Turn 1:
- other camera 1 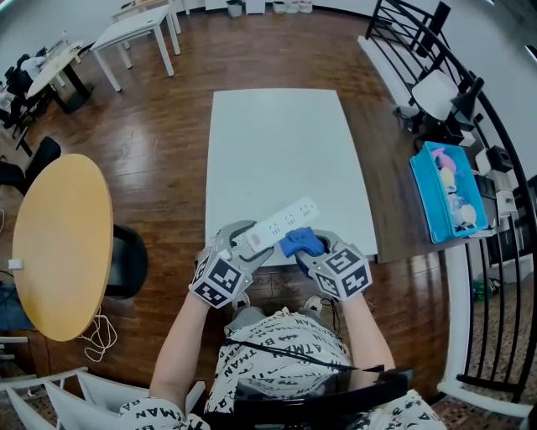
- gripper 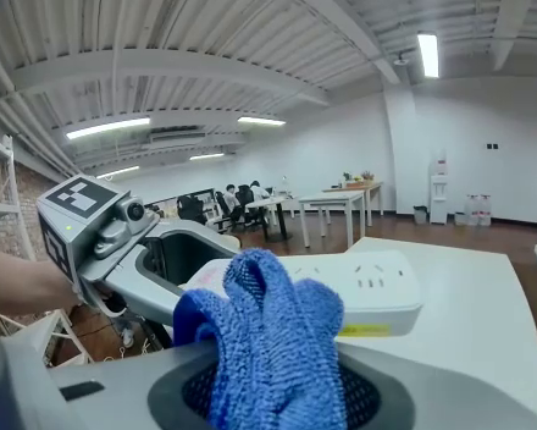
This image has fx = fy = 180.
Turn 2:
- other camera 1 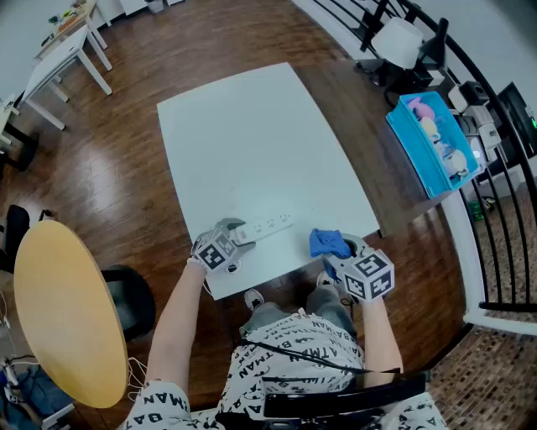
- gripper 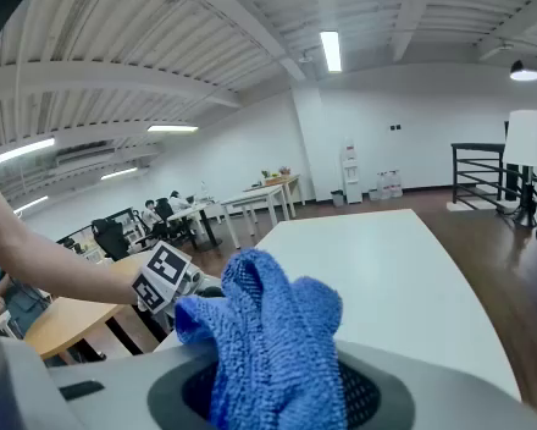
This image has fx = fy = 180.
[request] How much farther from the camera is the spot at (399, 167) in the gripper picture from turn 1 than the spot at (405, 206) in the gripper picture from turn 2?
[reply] 42 centimeters.
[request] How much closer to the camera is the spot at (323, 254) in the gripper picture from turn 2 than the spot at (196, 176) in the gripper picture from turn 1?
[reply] 528 centimeters.
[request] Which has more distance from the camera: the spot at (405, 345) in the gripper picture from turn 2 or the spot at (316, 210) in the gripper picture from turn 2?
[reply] The spot at (316, 210) in the gripper picture from turn 2.
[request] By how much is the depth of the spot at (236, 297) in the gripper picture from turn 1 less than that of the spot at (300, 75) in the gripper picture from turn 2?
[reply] 314 centimeters.
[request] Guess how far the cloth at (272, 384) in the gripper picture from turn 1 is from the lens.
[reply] Around 5 centimeters.
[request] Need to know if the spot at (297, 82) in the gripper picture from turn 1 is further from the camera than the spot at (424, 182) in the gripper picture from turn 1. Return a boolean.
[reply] True
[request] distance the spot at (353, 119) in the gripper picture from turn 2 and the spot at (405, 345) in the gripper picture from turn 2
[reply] Around 420 centimeters.
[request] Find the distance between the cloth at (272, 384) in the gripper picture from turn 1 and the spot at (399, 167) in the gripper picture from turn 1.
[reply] Around 412 centimeters.
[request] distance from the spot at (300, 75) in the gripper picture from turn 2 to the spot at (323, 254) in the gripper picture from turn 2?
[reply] Around 398 centimeters.
